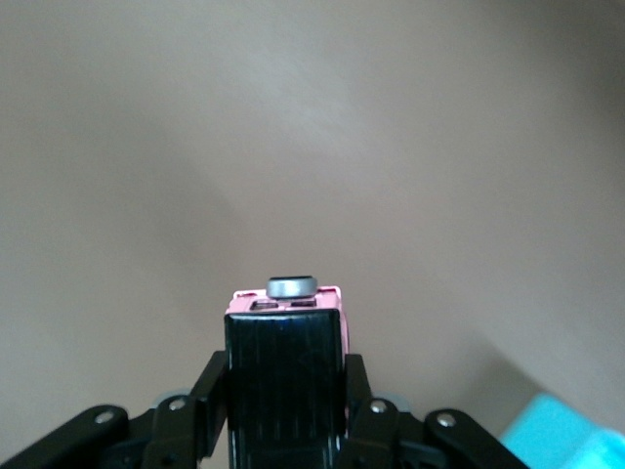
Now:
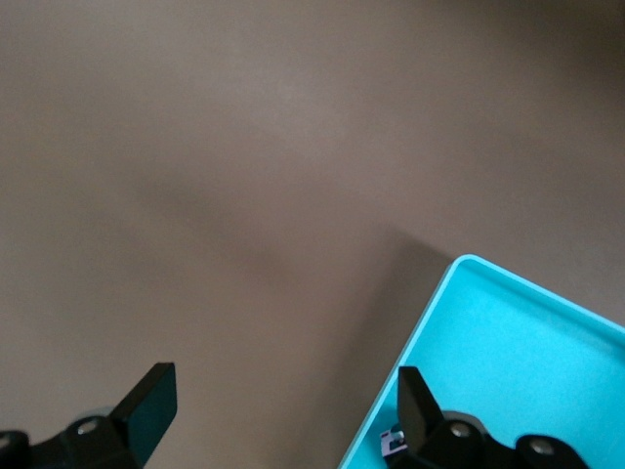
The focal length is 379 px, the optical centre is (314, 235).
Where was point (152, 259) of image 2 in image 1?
[193, 324]
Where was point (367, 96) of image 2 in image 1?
[490, 197]
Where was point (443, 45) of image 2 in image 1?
[587, 162]
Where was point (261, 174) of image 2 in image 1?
[347, 256]
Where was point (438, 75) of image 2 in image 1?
[574, 195]
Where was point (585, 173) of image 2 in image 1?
out of view
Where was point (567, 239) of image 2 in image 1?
out of view
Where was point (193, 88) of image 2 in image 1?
[281, 132]
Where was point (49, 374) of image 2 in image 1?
[31, 433]
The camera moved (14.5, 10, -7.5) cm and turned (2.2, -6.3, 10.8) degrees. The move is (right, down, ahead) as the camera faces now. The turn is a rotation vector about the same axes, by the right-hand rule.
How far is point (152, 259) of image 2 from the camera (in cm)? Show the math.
Match in image 1: (193, 324)
Lens distortion: small
Corrected for the turn = (193, 324) rotated by (-2.2, 6.3, -10.8) degrees = (256, 354)
Shift in x = 256 - 152 = 104 px
Pixels from centre = 256 - 314 = -58 px
Depth = (focal length * move right - pixels from centre * move ahead) / shift = (379 * 14.5 - (-58) * (-7.5)) / 104 = (5495.5 - 435) / 104 = 5060.5 / 104 = 48.7 cm
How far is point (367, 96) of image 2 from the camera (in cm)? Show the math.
Match in image 1: (490, 197)
Lens distortion: small
Corrected for the turn = (490, 197) rotated by (-2.2, 6.3, -10.8) degrees = (533, 172)
Shift in x = 533 - 367 = 166 px
Pixels from centre = 533 - 314 = 219 px
Depth = (focal length * move right - pixels from centre * move ahead) / shift = (379 * 14.5 - 219 * (-7.5)) / 166 = (5495.5 - (-1642.5)) / 166 = 7138 / 166 = 43.0 cm
